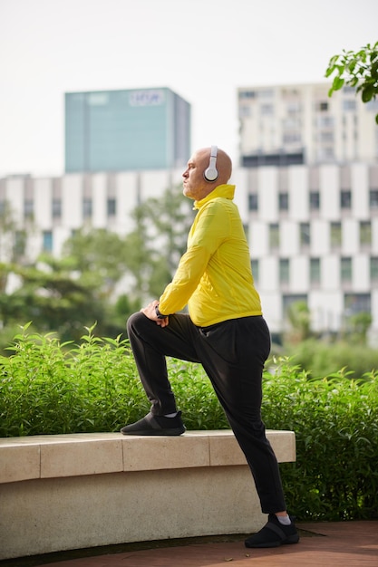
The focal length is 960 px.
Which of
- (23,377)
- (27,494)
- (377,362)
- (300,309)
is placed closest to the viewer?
(27,494)

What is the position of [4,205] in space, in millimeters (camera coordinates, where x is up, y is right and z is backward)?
(6170, -14479, -75750)

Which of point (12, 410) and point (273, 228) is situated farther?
point (273, 228)

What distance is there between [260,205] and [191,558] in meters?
74.4

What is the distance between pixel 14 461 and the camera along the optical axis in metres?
4.40

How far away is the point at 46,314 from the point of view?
5997 centimetres

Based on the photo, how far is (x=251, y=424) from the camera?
473 cm

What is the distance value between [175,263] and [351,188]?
58.1ft

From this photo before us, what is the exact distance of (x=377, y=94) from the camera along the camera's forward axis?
262 inches

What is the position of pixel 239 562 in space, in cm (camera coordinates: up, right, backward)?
(-128, 23, -442)

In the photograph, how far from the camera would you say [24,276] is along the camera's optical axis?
62.3m

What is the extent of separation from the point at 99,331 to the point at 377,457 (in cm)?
5746

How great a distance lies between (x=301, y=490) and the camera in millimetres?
5836

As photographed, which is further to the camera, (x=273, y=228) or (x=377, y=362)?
(x=273, y=228)

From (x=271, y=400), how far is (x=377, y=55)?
237cm

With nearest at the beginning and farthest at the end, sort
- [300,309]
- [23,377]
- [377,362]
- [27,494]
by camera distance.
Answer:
1. [27,494]
2. [23,377]
3. [377,362]
4. [300,309]

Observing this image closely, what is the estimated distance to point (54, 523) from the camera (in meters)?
4.68

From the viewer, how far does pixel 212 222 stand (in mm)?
4785

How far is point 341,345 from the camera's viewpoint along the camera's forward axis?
6188cm

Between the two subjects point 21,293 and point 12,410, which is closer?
point 12,410

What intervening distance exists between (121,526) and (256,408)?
3.05ft

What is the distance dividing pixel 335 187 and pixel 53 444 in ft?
246

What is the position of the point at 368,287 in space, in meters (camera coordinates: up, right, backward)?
(-0.32, 14.26, -76.50)
